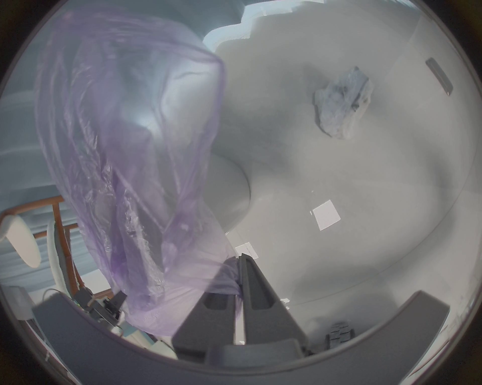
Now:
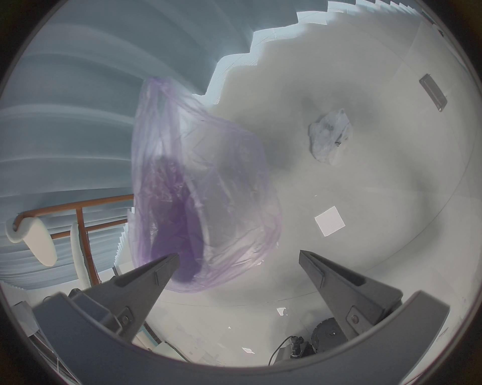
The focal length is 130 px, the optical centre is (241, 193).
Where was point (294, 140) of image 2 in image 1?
[296, 111]
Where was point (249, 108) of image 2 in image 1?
[239, 78]
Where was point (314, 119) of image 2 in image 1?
[319, 87]
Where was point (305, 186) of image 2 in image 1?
[312, 167]
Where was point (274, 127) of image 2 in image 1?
[270, 97]
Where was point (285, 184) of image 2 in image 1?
[286, 165]
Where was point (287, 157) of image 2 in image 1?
[288, 131]
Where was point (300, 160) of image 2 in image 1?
[304, 134]
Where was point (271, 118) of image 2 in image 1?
[266, 87]
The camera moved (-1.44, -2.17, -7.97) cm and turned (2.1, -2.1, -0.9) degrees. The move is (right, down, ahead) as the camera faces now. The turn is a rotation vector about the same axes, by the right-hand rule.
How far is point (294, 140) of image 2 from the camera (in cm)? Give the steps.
In image 1: (296, 111)
Lens distortion: too large to triangulate
Depth by eye ≈ 30.8 cm
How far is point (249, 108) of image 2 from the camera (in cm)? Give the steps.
In image 1: (239, 78)
Lens distortion: too large to triangulate
Depth by eye ≈ 35.7 cm
